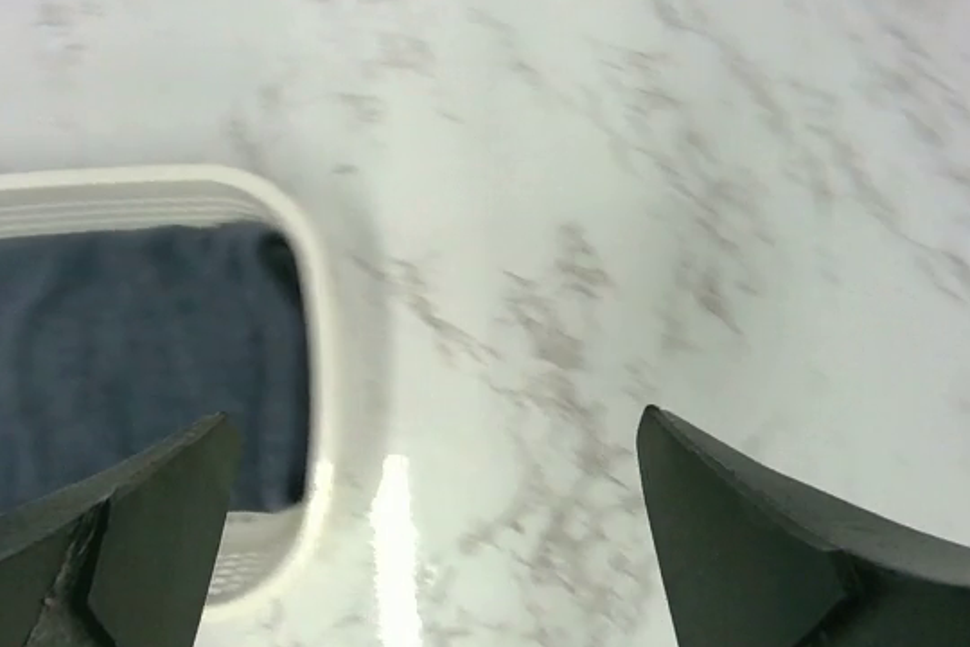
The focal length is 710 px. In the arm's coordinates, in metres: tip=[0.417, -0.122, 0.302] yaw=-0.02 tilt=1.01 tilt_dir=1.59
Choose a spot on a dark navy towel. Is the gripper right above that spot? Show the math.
Dark navy towel: pixel (49, 356)
Where the gripper would land: (470, 432)
Gap right in the image ≈ -0.268 m
Gap up in the image ≈ 0.049 m
Image right, in the arm's axes = (cos(yaw), sin(yaw)) = (cos(-0.02), sin(-0.02)) = (1.000, -0.020)
Image up, in the arm's axes = (-sin(yaw), cos(yaw)) = (0.020, 1.000)
Move = gap right * image right + gap up * image up = -0.268 * (1.000, -0.020) + 0.049 * (0.020, 1.000) = (-0.267, 0.054) m
Goal = tip + move = (0.417, -0.122) + (-0.267, 0.054) = (0.150, -0.068) m
Distance to move = sqrt((-0.267)^2 + 0.054^2) = 0.272 m
Lined up (within 0.02 m)? 0.272 >= 0.02, so no
